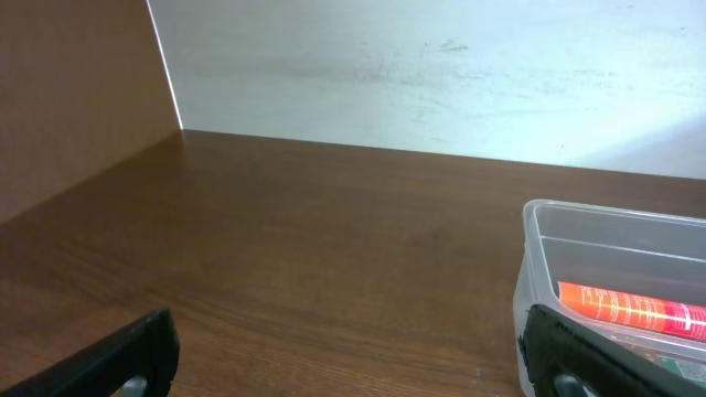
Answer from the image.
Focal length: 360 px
proximity winner the spot at pixel [212, 243] vs the spot at pixel [370, 200]: spot at pixel [212, 243]
farthest of the spot at pixel [299, 41] and the spot at pixel [271, 196]: spot at pixel [299, 41]
range to the spot at pixel [483, 236] (mm): 416
nearest to cam (the spot at pixel [459, 108]|the spot at pixel [138, 332]): spot at pixel [138, 332]
real distance the spot at pixel [271, 196] to the spot at pixel [370, 200] (mm): 137
